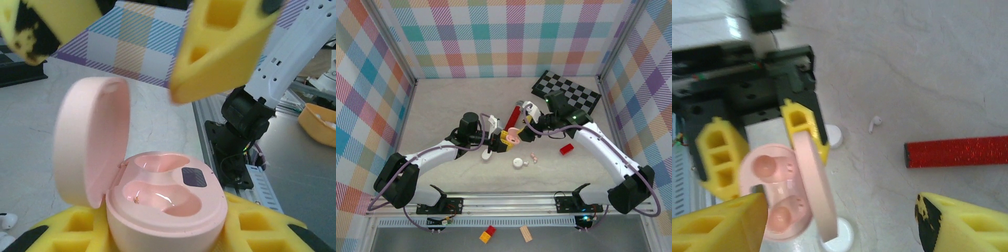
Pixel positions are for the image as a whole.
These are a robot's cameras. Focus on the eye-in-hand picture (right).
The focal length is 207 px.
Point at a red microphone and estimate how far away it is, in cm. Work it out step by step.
Position in the image: (955, 152)
Opposite edges: (955, 139), (957, 166)
Size in pixels = √((957 - 955)² + (166 - 139)²) = 27 px
True size ≈ 3.8 cm
Depth = focal length · true size / size in pixels = 207 · 3.8 / 27 = 29.1 cm
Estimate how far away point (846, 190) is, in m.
0.33
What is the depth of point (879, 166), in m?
0.34
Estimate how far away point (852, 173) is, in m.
0.34
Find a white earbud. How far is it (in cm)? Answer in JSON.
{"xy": [875, 122], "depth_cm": 36.5}
